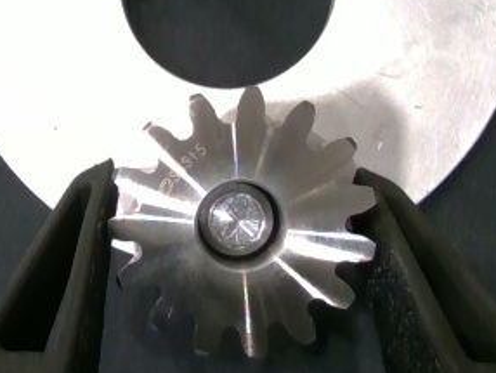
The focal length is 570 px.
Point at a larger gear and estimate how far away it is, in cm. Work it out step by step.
Pixel: (241, 207)
Opposite edges: (164, 314), (308, 146)
Apparent span = √((308 − 164)² + (314 − 146)²) = 221 px
Real span ≈ 4.0 cm
Depth = focal length × real span ÷ apparent span = 570 × 4.0 ÷ 221 = 10.3 cm
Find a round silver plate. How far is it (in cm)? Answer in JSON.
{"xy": [403, 73], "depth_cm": 12.8}
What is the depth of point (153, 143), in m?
0.11
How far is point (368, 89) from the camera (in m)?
0.13
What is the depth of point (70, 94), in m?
0.14
